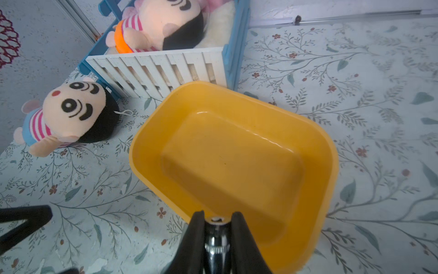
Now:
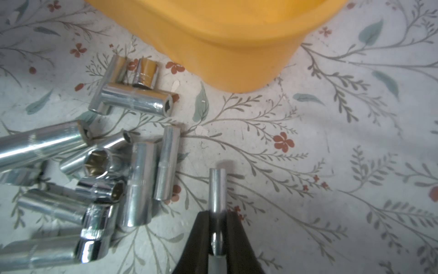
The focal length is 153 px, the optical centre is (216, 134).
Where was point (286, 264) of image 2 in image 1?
out of view
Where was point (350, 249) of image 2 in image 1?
out of view
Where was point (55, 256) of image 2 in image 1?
out of view
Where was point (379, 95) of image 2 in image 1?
[366, 248]
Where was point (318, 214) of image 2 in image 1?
out of view
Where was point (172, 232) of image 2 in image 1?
out of view
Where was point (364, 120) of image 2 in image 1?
[358, 271]
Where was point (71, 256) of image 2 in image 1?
out of view
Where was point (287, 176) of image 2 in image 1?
out of view
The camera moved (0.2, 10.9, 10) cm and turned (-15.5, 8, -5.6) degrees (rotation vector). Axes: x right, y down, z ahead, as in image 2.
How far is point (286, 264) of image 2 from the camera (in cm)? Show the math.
Match in image 1: out of view, so can't triangulate
Depth: about 9.7 cm
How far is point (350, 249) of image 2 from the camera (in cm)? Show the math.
Match in image 1: out of view, so can't triangulate
Depth: about 9.8 cm
